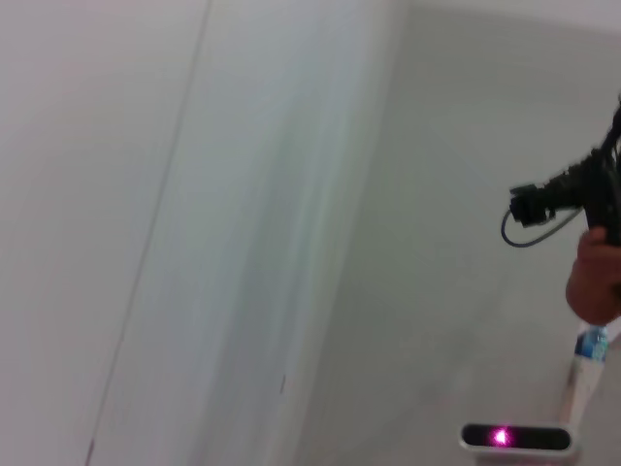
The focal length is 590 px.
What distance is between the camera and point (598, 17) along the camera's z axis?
1710mm

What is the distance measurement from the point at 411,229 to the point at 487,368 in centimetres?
45.1

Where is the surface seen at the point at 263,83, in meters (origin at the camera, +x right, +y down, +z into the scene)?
(-0.058, -0.215, 0.840)

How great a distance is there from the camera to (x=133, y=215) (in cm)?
62.8

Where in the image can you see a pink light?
[501, 437]

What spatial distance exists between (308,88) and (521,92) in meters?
0.933

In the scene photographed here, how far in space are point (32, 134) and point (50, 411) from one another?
0.925ft

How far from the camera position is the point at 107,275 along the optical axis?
24.17 inches

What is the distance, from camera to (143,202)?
64.0cm

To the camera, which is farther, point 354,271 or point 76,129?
point 354,271

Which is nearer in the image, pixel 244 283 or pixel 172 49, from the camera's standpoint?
pixel 172 49

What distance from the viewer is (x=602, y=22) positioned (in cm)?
171.0

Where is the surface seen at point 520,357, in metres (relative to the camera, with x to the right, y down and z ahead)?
(0.614, 0.347, 1.693)

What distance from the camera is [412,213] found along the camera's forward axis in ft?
5.513

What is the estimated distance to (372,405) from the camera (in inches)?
66.73

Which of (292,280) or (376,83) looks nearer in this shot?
(292,280)

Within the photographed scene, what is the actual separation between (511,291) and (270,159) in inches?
40.52

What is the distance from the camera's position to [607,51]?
1.717m
